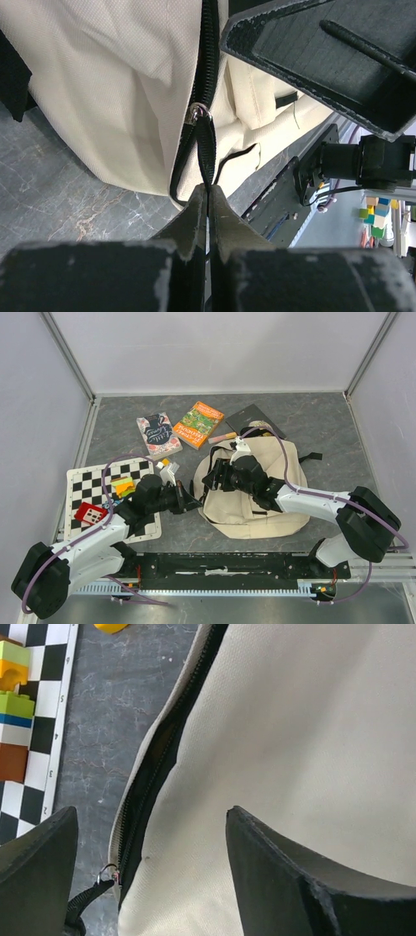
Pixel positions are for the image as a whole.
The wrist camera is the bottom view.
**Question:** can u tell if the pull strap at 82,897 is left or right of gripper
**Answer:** Left.

